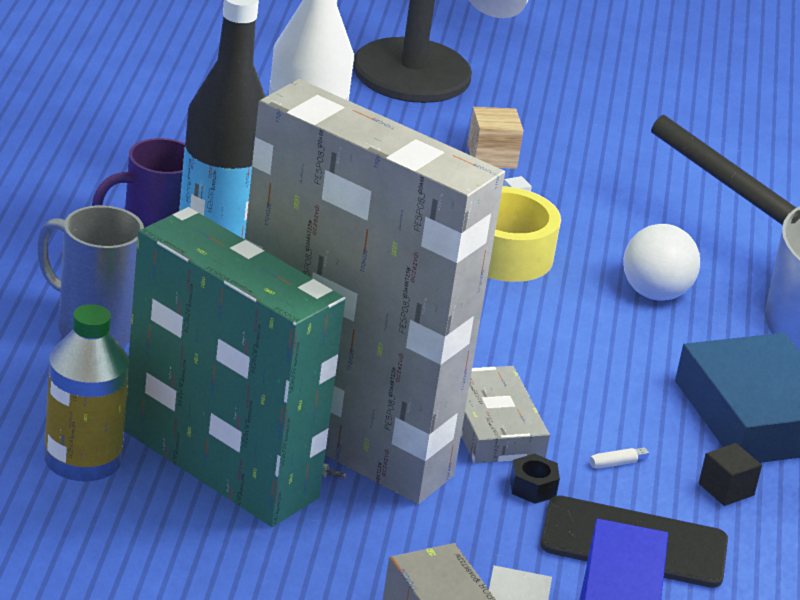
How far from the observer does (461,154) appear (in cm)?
196.5

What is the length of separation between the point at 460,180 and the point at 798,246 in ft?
1.949

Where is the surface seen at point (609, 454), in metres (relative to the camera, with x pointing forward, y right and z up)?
(2.154, 0.182, -0.134)

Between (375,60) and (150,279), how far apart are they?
0.751 metres

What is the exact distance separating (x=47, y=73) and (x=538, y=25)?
587mm

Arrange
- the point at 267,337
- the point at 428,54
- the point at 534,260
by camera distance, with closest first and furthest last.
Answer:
the point at 267,337 < the point at 534,260 < the point at 428,54

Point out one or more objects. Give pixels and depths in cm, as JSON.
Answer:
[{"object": "cube", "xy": [495, 136], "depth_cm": 254.7}, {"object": "block", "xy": [730, 474], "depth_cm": 211.2}]

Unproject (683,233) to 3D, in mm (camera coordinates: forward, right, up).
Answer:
(2366, 271, 64)

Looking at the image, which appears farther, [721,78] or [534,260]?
[721,78]

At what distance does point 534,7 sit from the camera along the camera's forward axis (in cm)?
289.2

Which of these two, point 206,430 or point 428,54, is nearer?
point 206,430

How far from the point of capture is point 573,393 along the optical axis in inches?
88.36

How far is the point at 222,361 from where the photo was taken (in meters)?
1.994

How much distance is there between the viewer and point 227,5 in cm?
215.0

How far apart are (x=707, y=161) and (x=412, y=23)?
41.7cm

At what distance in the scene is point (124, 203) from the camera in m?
2.422

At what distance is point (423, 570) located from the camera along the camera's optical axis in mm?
1897

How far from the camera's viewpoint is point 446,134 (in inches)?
102.94
